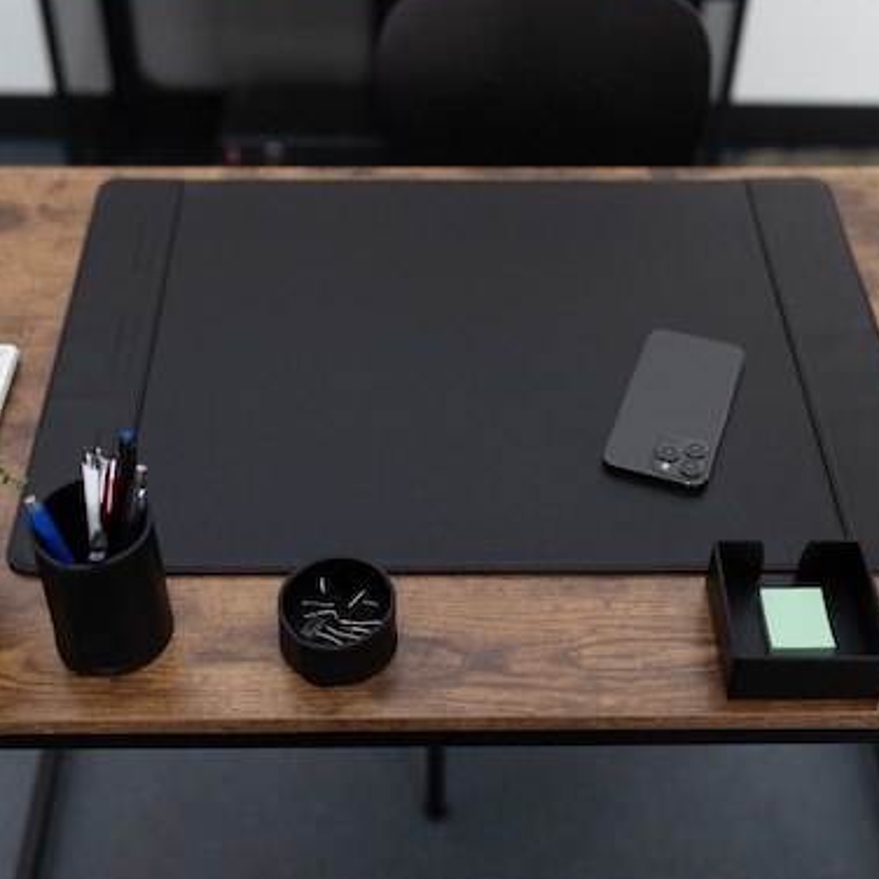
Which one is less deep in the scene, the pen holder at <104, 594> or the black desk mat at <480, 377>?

the pen holder

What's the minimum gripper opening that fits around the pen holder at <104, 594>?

about 0.3 feet

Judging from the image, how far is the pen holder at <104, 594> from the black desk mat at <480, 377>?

about 1.4 feet

